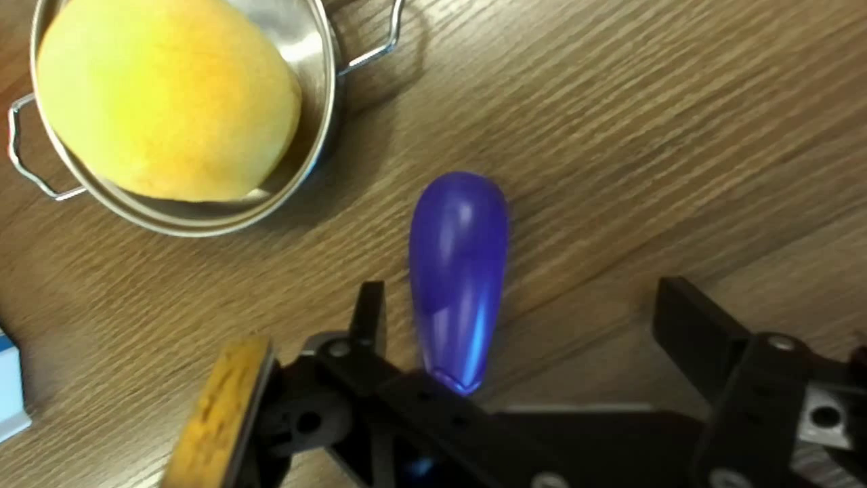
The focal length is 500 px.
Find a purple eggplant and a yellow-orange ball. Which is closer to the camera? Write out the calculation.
Purple eggplant: pixel (460, 270), depth: about 15.6 cm
Yellow-orange ball: pixel (170, 101), depth: about 12.8 cm
Comparison: 12.8 < 15.6
Answer: yellow-orange ball
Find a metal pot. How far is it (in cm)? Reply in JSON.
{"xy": [323, 132], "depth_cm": 15.2}
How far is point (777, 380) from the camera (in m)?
0.095
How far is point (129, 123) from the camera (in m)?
0.128
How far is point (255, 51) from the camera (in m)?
0.137
